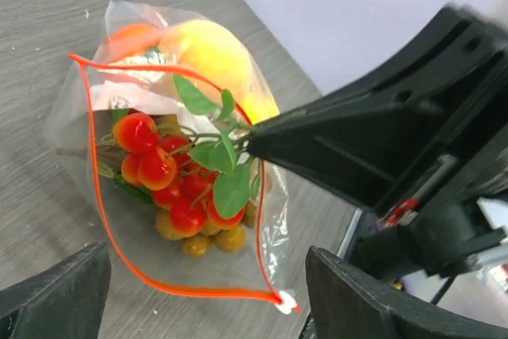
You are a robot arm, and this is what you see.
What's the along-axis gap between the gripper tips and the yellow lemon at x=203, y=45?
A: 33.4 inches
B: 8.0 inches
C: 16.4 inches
B: 8.0 inches
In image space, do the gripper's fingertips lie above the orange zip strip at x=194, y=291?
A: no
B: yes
B: yes
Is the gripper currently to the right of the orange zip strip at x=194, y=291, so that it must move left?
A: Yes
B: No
A: Yes
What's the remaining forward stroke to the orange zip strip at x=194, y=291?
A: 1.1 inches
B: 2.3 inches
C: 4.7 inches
B: 2.3 inches
